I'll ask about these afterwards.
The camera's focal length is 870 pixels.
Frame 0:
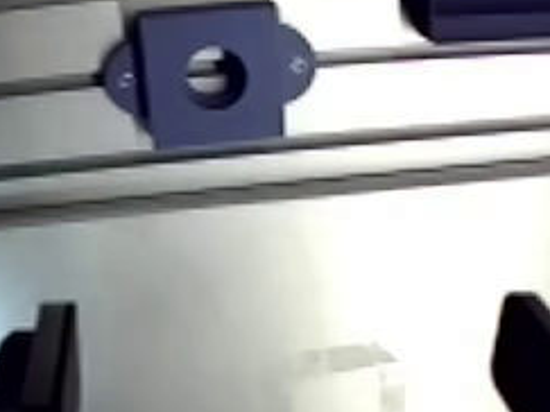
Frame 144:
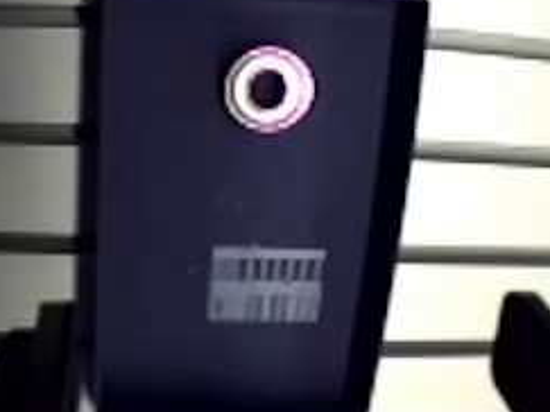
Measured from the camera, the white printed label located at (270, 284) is 15.2 inches away.
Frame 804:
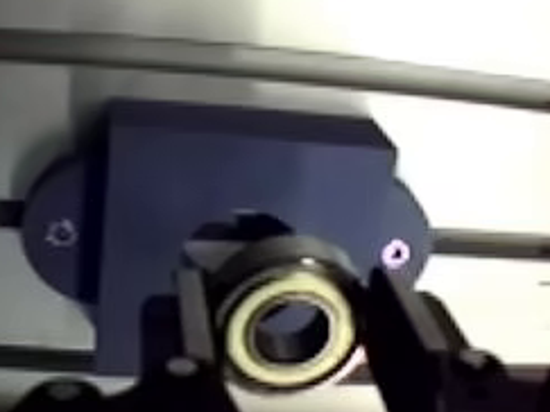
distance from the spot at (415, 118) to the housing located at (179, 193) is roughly 2.9 inches
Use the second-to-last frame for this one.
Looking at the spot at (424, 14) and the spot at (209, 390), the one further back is the spot at (209, 390).
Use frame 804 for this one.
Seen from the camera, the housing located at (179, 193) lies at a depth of 8.7 inches.
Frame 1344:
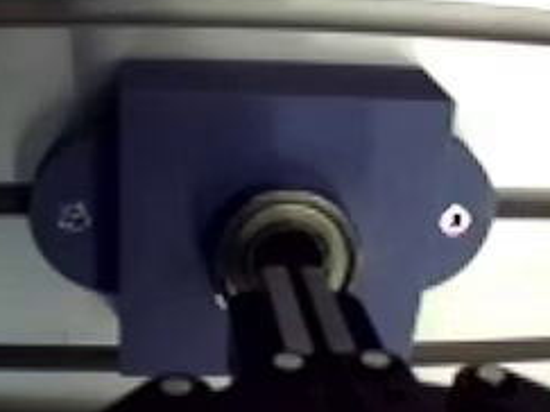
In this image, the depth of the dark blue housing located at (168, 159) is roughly 7.4 inches.
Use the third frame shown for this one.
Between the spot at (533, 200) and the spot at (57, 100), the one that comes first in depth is the spot at (57, 100).
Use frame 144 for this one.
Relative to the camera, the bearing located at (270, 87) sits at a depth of 13.8 inches.
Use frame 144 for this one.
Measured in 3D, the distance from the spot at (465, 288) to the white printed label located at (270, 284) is 3.8 inches.
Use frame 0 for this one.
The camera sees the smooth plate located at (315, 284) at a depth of 21.3 inches.
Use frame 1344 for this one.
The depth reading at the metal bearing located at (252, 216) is 7.5 inches.
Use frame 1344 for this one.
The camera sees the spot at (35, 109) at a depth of 8.0 inches.
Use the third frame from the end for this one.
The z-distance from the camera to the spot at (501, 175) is 15.5 inches.
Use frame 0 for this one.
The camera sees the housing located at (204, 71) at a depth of 19.4 inches.
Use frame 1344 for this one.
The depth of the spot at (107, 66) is 8.0 inches.
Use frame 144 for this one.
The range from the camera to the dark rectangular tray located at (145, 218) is 14.4 inches.
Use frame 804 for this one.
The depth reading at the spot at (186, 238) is 8.9 inches.
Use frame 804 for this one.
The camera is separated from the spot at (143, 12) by 8.8 inches.
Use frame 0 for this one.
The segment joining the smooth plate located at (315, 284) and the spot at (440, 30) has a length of 6.9 inches.
